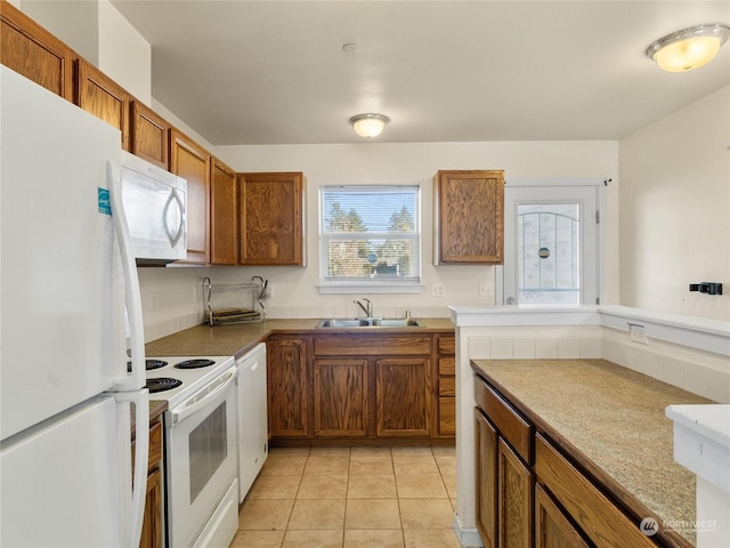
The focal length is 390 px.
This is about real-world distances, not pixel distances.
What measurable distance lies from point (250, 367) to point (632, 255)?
3.22 meters

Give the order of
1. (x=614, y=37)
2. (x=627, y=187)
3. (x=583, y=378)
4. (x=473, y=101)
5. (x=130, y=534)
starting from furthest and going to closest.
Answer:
1. (x=627, y=187)
2. (x=473, y=101)
3. (x=614, y=37)
4. (x=583, y=378)
5. (x=130, y=534)

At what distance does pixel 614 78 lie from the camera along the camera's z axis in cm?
239

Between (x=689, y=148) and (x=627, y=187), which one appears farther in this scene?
(x=627, y=187)

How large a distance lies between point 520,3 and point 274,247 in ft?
7.50

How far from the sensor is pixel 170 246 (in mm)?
1697

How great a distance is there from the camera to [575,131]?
3.31 meters

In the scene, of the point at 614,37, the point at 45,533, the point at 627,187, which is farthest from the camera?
the point at 627,187

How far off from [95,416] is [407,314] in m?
2.90

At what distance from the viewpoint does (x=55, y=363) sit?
653 millimetres

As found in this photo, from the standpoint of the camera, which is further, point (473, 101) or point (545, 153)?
point (545, 153)

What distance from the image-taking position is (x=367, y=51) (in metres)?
2.06

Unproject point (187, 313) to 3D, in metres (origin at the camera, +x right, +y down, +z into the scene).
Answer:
(-1.38, 0.31, 3.06)

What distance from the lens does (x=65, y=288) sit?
26.7 inches

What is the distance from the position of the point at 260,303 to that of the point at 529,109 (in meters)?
2.66

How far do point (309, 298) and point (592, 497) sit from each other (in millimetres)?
2864

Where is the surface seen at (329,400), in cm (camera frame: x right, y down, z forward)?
(-27, 95, 297)

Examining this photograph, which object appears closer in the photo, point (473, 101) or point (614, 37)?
point (614, 37)

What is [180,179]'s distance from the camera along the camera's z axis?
185 cm

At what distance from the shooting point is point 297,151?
3.58m

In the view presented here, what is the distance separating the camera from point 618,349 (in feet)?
5.75

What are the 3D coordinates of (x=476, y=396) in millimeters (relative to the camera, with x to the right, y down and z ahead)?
(525, 579, 1853)

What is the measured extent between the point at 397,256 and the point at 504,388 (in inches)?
89.0
